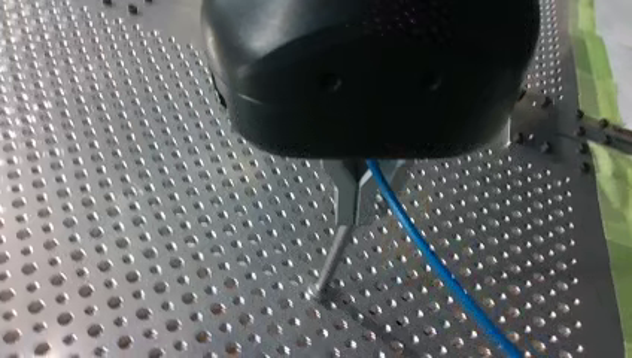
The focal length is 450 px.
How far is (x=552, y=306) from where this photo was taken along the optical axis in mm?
349

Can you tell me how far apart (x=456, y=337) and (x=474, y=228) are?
4.03 inches

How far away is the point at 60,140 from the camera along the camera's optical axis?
36.0 centimetres

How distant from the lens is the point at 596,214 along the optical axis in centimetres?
42.2

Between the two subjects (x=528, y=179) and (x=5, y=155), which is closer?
(x=5, y=155)

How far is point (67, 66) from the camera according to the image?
16.28 inches

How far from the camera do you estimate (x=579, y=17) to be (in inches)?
26.86

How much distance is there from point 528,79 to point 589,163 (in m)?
0.133

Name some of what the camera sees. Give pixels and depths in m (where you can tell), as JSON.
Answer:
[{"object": "post", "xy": [331, 263], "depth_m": 0.288}, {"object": "table", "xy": [112, 224], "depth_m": 0.322}, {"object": "cable", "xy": [438, 270]}]

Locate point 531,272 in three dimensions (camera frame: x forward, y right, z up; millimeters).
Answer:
(366, 169, -64)

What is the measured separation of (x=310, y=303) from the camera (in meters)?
0.313

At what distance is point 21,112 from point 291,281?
0.859 feet

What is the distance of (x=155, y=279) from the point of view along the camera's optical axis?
30.3 cm

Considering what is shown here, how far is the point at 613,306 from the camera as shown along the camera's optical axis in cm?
36.0

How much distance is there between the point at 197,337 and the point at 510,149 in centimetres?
34.6

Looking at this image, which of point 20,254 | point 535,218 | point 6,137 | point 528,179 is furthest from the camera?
point 528,179

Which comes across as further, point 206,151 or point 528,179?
point 528,179

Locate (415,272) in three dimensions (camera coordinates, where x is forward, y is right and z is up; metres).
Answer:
(0.346, 0.072, -0.060)
